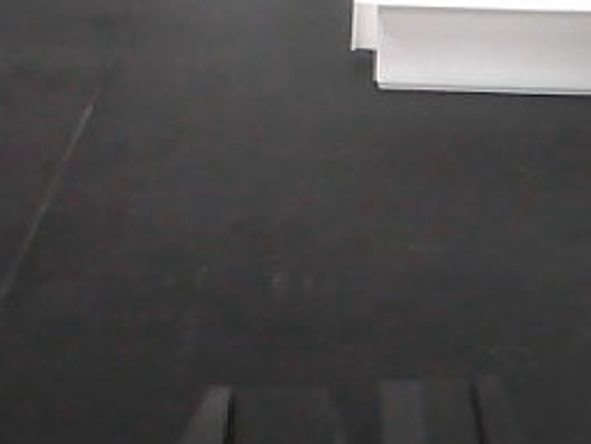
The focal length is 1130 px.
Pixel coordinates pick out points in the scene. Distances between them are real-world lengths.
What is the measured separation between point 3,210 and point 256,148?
0.369 feet

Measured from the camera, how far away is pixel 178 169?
1.616 ft

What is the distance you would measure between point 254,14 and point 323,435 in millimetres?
554

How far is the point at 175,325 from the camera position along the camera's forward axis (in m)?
0.402

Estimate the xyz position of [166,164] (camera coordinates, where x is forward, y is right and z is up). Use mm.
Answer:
(497, -56, 25)

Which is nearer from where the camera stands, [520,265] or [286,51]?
[520,265]

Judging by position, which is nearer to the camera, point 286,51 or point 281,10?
point 286,51

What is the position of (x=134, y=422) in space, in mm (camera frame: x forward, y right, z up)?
(361, -50, -63)

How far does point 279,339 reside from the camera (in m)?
0.394

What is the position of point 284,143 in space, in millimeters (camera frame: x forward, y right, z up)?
(512, -5, 35)

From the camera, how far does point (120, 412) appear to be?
1.193 ft

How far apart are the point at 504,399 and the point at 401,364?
0.037 metres

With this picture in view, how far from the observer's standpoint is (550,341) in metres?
0.393

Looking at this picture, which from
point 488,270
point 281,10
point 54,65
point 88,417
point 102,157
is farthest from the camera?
point 281,10

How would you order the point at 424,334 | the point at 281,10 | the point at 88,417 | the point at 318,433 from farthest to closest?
the point at 281,10, the point at 424,334, the point at 88,417, the point at 318,433

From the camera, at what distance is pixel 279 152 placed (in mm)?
504

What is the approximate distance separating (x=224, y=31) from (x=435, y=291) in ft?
0.849

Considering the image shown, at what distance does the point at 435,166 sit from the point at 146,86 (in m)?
0.157

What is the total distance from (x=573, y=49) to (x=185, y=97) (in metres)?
0.188

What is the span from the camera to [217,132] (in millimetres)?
522

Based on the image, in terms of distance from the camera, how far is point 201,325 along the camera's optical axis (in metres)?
0.402

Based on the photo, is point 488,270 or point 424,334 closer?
point 424,334

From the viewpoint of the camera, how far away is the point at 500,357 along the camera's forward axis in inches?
15.18
